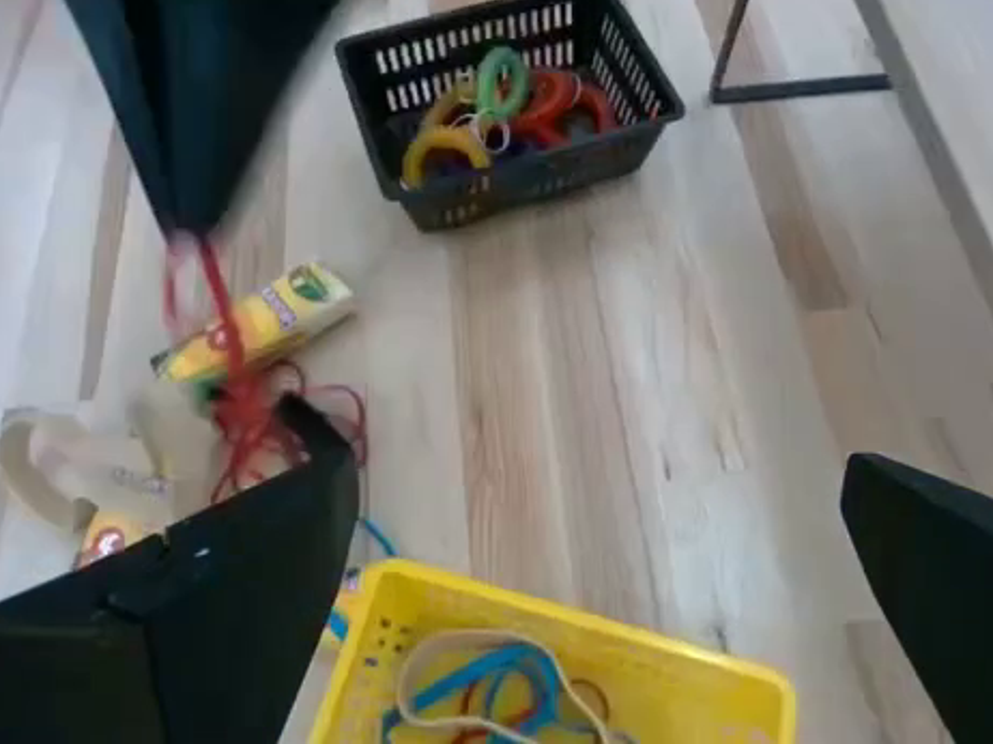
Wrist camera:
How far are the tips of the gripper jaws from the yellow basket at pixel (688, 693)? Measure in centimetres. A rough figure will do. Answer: about 20 centimetres
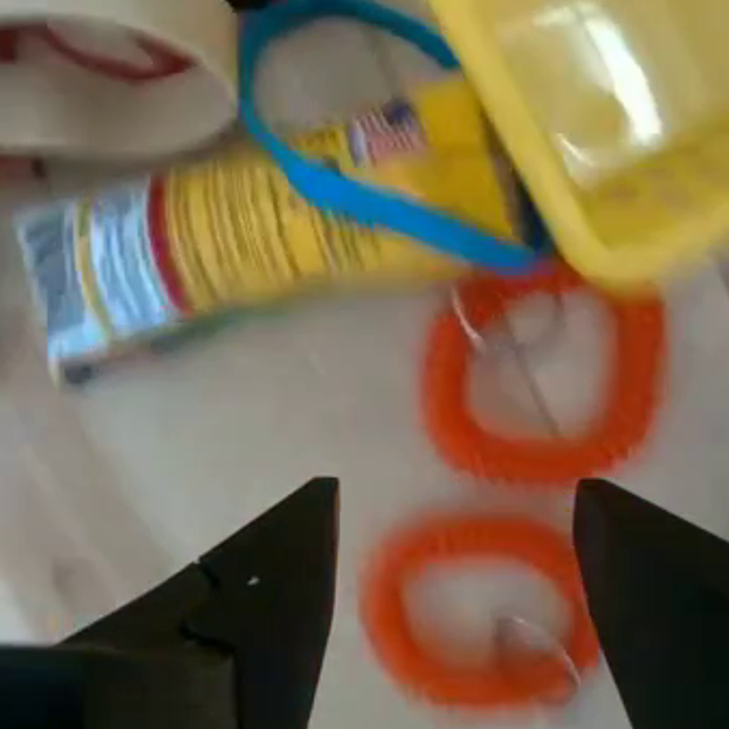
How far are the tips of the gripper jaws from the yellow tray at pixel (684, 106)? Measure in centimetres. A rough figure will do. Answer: about 9 centimetres
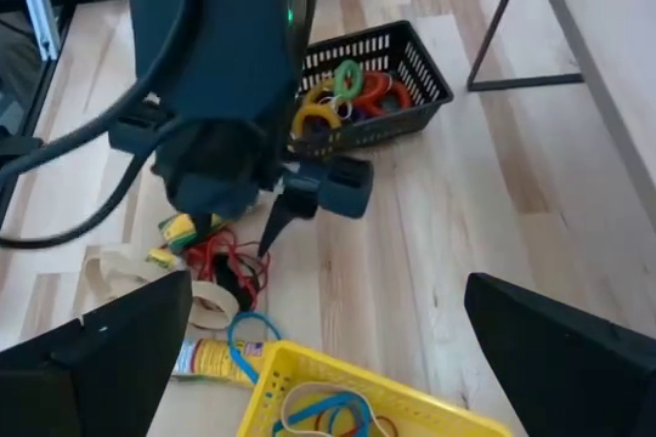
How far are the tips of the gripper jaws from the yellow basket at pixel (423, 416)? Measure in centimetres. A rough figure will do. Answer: about 20 centimetres
